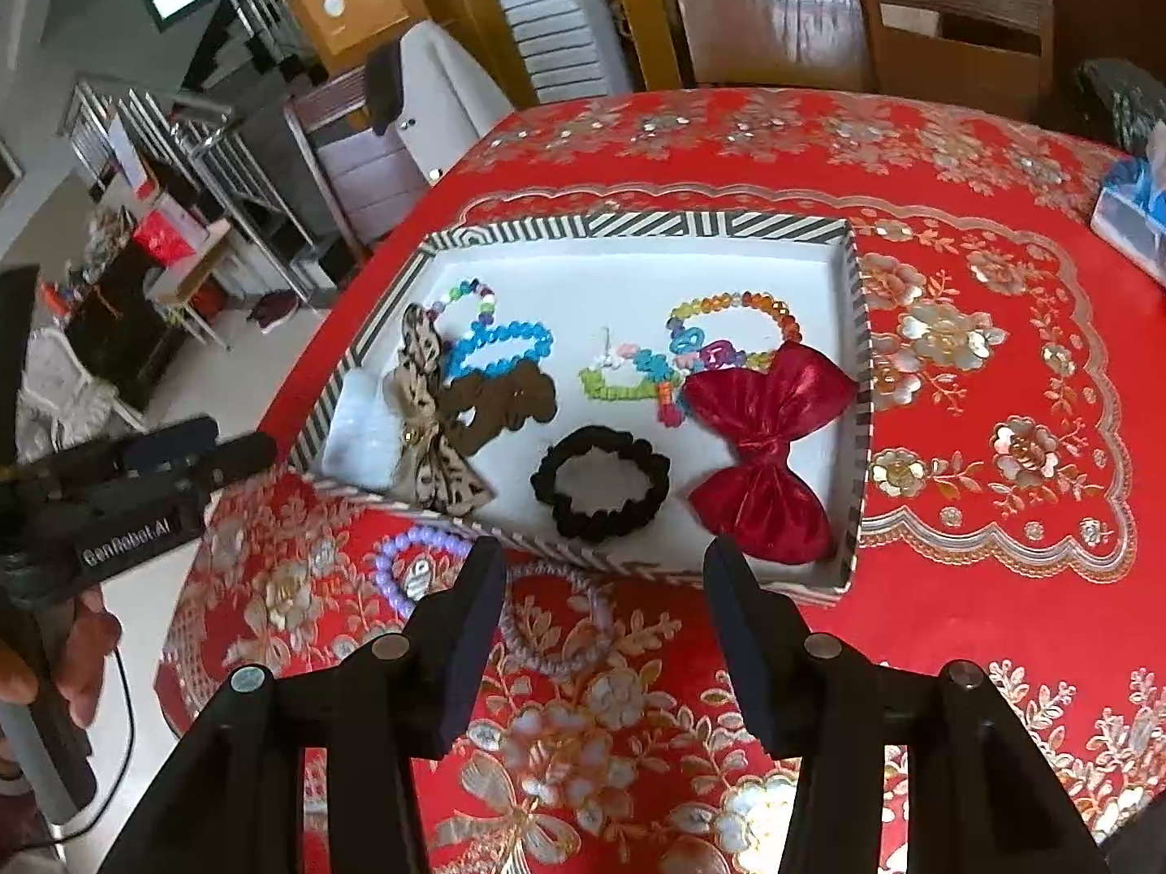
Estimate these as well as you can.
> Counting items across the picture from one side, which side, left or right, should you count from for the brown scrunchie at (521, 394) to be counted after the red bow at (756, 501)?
Right.
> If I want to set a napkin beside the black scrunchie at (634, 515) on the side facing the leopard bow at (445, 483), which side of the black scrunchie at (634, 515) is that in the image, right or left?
Left.
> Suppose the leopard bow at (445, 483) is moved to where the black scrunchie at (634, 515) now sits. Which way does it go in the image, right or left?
Right.
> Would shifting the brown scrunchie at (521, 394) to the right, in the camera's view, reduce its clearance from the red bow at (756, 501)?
Yes.
